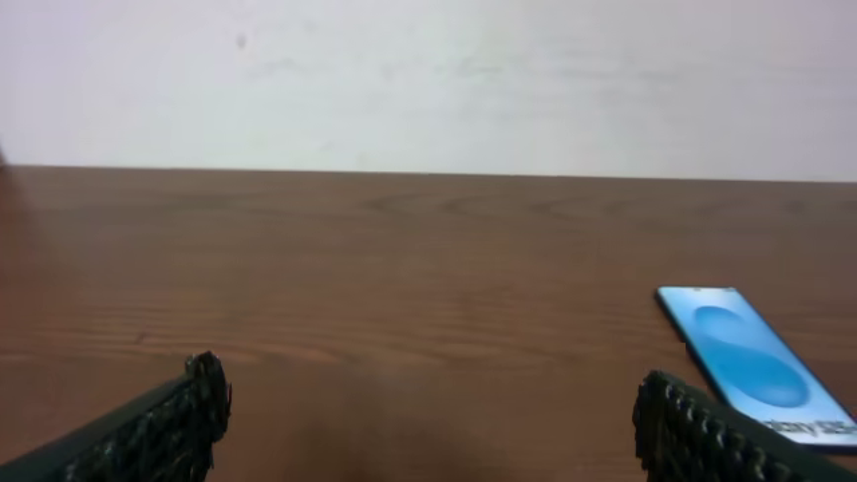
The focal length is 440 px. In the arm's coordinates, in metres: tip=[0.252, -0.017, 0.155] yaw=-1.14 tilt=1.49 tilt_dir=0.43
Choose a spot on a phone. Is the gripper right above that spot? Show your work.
Phone: pixel (757, 362)
Going straight down, the gripper lands: below the image
Offset right in the image ~ 0.246 m
Offset up in the image ~ 0.164 m
Image right, in the arm's axes = (cos(yaw), sin(yaw)) = (cos(-1.14), sin(-1.14)) = (0.418, -0.909)
Image up, in the arm's axes = (-sin(yaw), cos(yaw)) = (0.909, 0.418)
Move = offset right * image right + offset up * image up = 0.246 * (0.418, -0.909) + 0.164 * (0.909, 0.418) = (0.252, -0.155) m
Goal = tip + move = (0.252, -0.017) + (0.252, -0.155) = (0.504, -0.172) m
Length of the move = sqrt(0.252**2 + (-0.155)**2) = 0.296 m
Lined up (within 0.02 m)? 0.296 >= 0.02, so no
